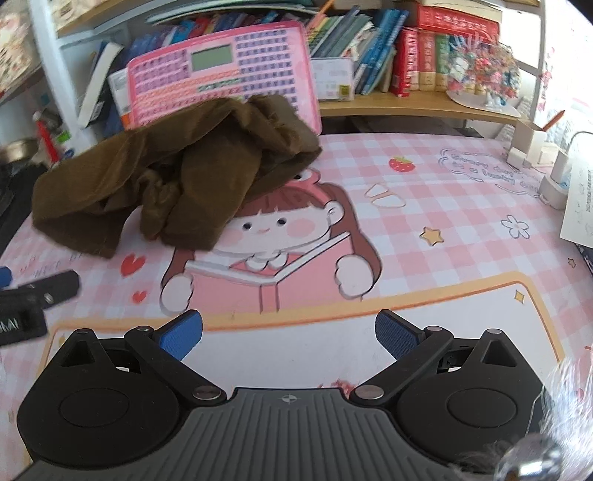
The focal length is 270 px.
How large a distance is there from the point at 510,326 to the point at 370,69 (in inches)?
18.27

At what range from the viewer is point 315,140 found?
1.068ft

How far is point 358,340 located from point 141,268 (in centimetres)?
22.5

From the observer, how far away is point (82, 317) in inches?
8.98

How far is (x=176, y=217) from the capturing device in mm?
257

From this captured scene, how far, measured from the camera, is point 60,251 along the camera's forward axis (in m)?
0.31

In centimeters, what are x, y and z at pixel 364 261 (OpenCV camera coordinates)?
(6.9, 1.2, 23.9)

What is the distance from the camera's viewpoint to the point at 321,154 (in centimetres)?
37.9

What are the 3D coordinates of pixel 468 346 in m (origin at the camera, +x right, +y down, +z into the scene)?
(0.061, 0.033, 0.074)

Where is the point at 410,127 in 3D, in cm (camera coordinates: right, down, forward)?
(23.3, -22.7, 45.1)

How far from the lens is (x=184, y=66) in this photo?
36.1 centimetres

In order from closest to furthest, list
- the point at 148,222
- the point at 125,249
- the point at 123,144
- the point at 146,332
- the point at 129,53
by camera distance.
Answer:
1. the point at 146,332
2. the point at 123,144
3. the point at 148,222
4. the point at 125,249
5. the point at 129,53

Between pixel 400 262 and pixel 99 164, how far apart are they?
0.30 metres

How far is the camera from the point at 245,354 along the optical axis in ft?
0.63

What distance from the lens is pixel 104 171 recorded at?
0.692ft

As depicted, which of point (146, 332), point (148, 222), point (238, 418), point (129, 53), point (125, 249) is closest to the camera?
point (238, 418)

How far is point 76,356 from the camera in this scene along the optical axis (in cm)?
6.5

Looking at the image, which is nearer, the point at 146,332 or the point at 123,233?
the point at 146,332

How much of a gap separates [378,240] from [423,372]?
0.20 metres

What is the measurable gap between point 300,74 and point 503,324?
1.394 feet

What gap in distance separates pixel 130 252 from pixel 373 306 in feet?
0.86

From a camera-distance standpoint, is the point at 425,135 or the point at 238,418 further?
the point at 425,135

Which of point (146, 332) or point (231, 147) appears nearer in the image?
point (146, 332)
